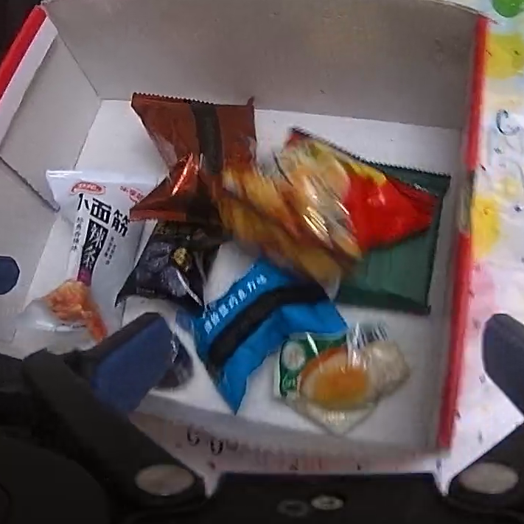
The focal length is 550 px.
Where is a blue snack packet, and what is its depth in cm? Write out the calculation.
Location: (268, 305)
Edge pixels: (205, 365), (321, 287)
Apparent span = √((321 - 205)² + (365 - 287)²) = 140 px
Real span ≈ 7.6 cm
Distance = focal length × real span / apparent span = 550 × 7.6 / 140 = 29.9 cm
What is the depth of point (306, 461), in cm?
27.4
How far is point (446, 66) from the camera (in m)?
0.304
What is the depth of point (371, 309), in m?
0.308
